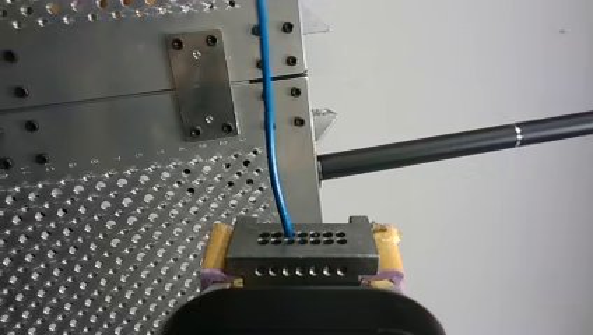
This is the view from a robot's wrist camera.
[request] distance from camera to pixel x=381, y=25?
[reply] 33.2 inches
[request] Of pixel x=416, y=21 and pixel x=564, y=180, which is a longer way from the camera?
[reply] pixel x=564, y=180
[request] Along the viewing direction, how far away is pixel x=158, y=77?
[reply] 15.3 inches
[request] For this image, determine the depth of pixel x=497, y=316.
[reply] 44.1 inches
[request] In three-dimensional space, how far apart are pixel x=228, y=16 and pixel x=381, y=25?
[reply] 21.1 inches
